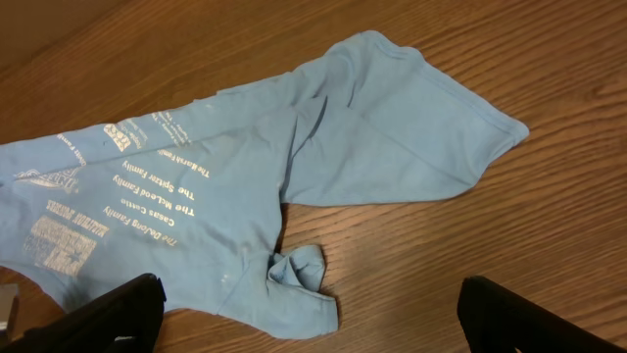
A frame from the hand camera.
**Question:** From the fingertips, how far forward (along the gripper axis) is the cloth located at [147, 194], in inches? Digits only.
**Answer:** 10.2

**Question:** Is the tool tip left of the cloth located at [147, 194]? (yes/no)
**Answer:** No

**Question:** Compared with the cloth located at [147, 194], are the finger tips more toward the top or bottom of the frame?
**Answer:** Bottom

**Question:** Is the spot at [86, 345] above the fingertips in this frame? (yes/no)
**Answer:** No

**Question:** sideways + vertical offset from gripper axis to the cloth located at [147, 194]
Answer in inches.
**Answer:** 7.7 left; 4.1 down

